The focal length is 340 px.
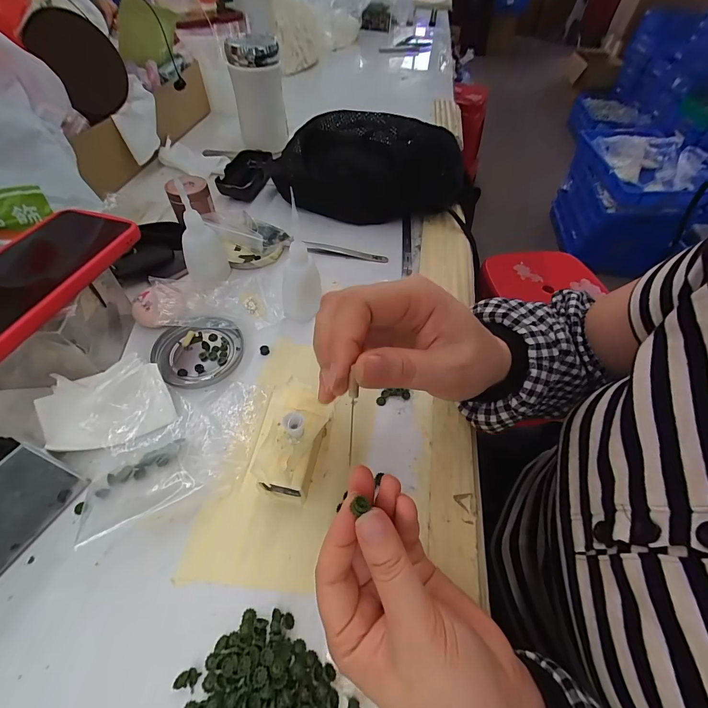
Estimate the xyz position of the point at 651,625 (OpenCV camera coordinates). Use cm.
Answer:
(14.7, 13.4, 16.6)

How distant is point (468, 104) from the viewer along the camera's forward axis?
1.755 metres

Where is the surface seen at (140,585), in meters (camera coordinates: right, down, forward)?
(-0.135, 0.147, 0.213)

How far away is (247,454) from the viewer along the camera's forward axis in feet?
0.832

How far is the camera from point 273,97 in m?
0.522

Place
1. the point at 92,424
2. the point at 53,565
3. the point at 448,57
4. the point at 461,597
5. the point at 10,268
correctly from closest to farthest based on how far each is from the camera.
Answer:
1. the point at 461,597
2. the point at 53,565
3. the point at 92,424
4. the point at 10,268
5. the point at 448,57

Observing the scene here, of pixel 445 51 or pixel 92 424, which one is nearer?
pixel 92 424

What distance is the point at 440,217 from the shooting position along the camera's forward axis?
1.519 feet

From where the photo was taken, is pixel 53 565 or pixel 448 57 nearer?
pixel 53 565

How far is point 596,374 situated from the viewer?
12.08 inches

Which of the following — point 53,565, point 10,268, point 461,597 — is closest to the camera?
point 461,597

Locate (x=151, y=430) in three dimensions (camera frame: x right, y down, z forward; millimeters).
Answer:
(-161, 61, 267)

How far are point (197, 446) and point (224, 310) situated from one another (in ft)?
0.464

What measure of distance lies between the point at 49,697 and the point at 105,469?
122mm

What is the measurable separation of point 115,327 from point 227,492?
191 millimetres

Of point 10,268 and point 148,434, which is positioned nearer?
point 148,434

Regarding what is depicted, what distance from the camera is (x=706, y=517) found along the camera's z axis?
164 mm

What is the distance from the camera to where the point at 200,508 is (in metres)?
0.236

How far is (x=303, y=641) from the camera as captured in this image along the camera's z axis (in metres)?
0.200

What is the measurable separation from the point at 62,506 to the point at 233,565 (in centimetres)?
13.0

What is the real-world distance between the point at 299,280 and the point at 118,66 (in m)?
0.410

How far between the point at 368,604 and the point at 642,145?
7.027ft

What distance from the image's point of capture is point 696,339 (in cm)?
19.6
